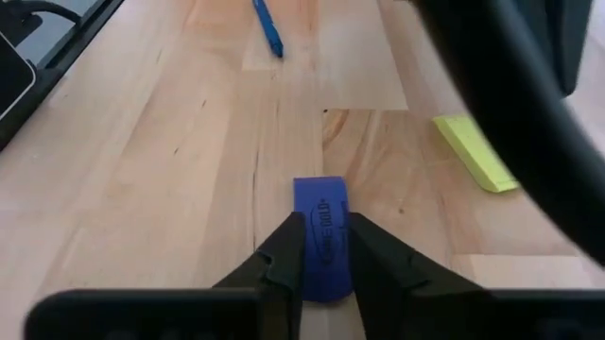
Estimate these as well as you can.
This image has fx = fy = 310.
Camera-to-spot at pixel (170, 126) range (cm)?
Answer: About 15.3 centimeters.
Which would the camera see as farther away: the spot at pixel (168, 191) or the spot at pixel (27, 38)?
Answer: The spot at pixel (27, 38).
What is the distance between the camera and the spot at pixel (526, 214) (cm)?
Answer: About 12.3 centimeters.
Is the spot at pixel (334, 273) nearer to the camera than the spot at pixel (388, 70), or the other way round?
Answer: The spot at pixel (334, 273).
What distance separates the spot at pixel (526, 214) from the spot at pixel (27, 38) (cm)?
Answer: About 26.6 centimeters.
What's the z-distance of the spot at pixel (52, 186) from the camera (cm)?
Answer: About 13.1 centimeters.
